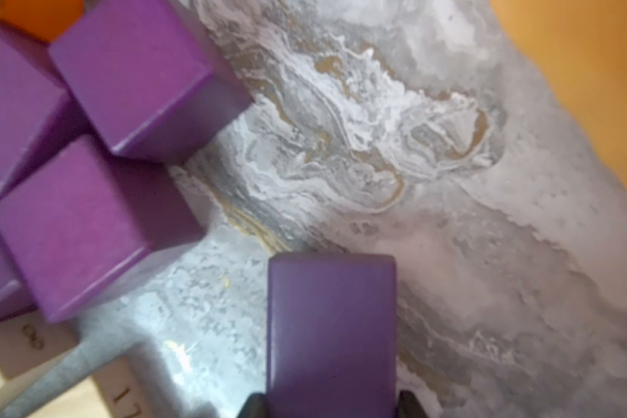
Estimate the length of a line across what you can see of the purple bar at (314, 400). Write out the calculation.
Actual size ~ 2.8 cm
Edges: (267, 400), (395, 402)
Apparent size = sqrt((395 - 267)**2 + (402 - 400)**2) = 128 px
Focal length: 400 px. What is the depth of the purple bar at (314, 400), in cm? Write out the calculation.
Depth = focal length * actual size / apparent size = 400 * 2.8 / 128 = 8.8 cm
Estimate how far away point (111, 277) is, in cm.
8.8
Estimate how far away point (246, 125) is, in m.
0.115
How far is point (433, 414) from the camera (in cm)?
10.7
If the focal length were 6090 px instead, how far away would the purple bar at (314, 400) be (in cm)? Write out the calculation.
Depth = focal length * actual size / apparent size = 6090 * 2.8 / 128 = 133.2 cm
